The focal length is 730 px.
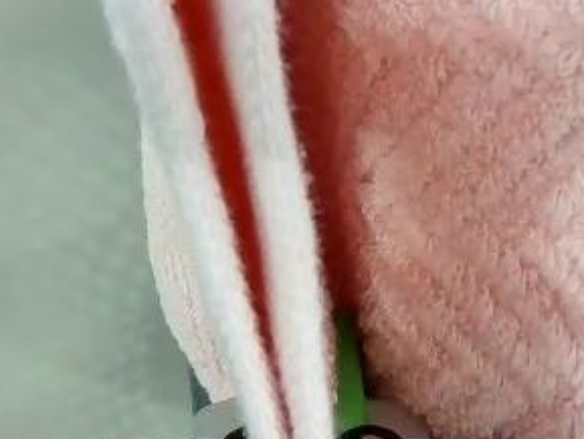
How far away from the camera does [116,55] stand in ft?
1.594

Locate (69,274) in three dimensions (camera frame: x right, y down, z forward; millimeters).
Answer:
(-165, 42, 528)

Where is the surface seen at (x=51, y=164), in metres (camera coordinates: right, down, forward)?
(-0.170, -0.037, 0.498)

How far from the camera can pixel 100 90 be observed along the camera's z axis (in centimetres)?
49.1

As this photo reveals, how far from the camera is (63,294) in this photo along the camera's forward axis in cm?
53.2

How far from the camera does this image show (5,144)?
1.585 ft

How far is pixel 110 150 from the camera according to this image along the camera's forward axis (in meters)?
0.507

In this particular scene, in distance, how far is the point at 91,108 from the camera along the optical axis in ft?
1.618

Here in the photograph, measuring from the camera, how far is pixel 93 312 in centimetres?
54.4

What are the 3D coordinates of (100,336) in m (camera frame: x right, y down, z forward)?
(-0.149, 0.092, 0.552)

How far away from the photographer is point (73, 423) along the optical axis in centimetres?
57.1

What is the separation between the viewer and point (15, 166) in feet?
1.608
